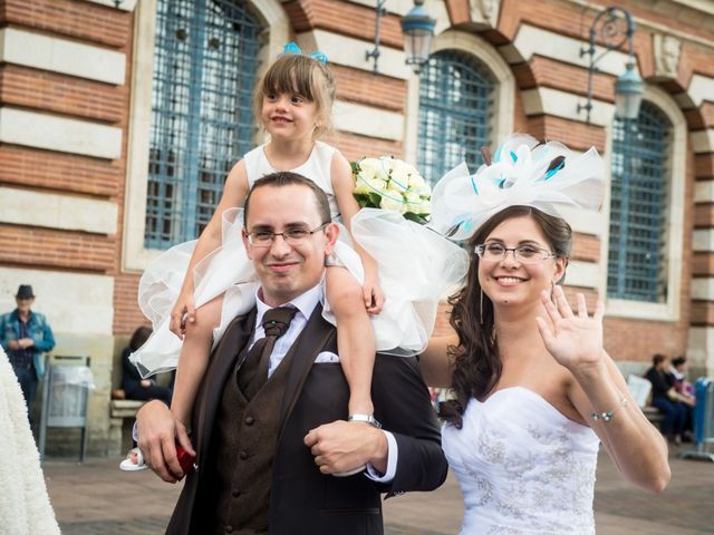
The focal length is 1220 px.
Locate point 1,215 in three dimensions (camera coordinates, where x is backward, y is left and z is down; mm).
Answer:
(-12031, 3514, -513)

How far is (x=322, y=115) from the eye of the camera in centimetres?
466

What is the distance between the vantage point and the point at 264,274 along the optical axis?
3.53m

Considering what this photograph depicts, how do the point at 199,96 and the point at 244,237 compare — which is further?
the point at 199,96

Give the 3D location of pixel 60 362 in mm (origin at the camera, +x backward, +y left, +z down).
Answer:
(-12469, 3035, 977)

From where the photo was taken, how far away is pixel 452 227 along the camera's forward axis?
4059 mm

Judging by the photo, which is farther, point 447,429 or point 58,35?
point 58,35

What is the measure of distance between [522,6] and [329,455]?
14618 millimetres

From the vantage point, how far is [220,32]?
14.5m

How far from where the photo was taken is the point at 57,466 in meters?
12.0

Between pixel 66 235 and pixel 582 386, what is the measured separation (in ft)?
32.3

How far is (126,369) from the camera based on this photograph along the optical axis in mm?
13203

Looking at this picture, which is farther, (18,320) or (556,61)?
(556,61)

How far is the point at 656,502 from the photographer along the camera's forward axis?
11.7m

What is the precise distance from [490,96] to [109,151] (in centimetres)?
675

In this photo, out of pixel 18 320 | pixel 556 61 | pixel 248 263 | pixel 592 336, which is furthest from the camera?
pixel 556 61

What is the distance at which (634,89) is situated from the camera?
16531mm

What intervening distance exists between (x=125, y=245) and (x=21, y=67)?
2260 millimetres

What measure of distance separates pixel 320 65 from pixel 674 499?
860 cm

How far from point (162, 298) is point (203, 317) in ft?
2.19

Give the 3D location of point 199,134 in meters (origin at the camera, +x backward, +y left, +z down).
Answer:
(-14.30, 1.85, -1.57)

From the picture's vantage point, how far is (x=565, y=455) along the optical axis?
3.68 m

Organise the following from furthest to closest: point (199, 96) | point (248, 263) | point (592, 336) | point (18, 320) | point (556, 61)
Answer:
point (556, 61) → point (199, 96) → point (18, 320) → point (248, 263) → point (592, 336)
